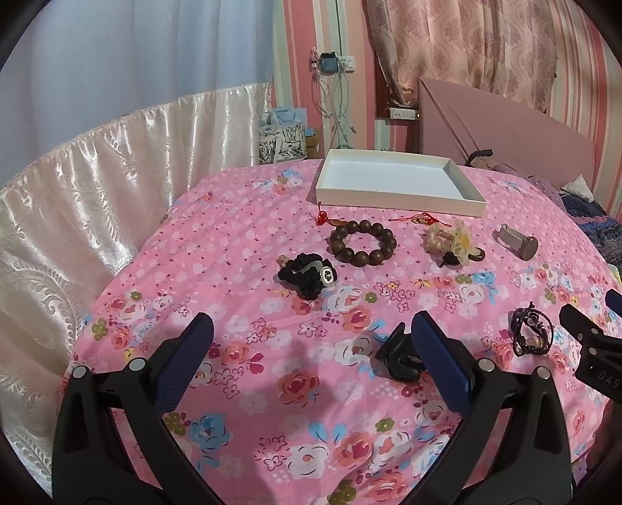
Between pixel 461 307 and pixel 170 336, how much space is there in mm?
334

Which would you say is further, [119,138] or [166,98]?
[166,98]

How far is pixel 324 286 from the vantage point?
279 millimetres

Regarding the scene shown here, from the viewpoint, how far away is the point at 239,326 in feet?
0.80

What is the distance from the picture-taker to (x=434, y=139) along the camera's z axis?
41.49 inches

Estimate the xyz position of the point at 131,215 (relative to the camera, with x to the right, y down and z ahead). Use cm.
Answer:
(-33.5, -6.1, 35.8)

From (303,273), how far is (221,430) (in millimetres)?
189

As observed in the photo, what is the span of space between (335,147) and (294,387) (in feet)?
4.25

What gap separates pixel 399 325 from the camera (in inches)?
7.49

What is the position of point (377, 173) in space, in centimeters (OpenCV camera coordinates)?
(15.8, -17.5, 53.0)

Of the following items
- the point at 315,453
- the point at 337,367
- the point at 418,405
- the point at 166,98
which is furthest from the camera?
the point at 166,98

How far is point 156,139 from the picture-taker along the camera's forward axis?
1.245 ft

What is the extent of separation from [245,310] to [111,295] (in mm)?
229

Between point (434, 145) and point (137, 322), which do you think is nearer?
point (137, 322)

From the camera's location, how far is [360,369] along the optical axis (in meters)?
0.20

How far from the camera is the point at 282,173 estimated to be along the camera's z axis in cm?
51.3

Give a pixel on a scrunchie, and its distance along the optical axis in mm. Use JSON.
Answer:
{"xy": [307, 272], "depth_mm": 268}

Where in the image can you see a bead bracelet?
(364, 243)

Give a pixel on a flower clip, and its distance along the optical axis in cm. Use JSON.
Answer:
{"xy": [453, 241], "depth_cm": 27.6}

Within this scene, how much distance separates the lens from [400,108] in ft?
3.54
